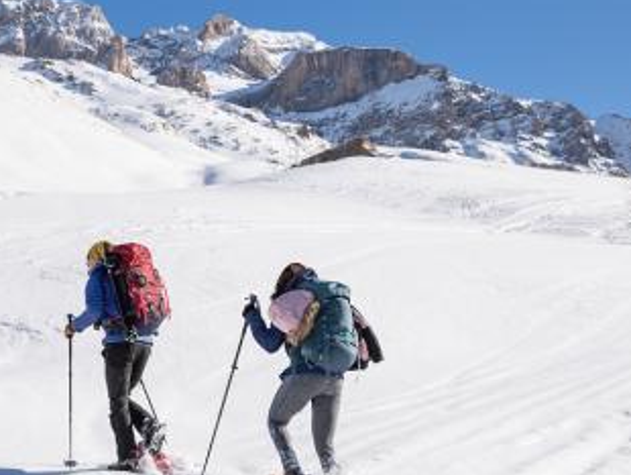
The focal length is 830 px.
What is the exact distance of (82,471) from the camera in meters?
6.39

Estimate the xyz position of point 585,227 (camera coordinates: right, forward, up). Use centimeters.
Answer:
(818, 2706, 27)

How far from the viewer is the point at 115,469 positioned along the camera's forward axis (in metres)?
6.54

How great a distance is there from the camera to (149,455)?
6.93 metres

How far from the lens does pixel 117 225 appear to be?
16218 millimetres

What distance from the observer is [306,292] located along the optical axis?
5.69 metres

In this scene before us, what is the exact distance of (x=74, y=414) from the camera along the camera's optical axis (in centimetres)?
823

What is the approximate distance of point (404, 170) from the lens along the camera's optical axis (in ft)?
112

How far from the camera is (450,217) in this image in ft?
87.5

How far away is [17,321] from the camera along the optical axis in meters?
10.5

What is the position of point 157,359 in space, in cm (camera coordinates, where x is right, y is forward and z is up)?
(-199, 1028, -154)
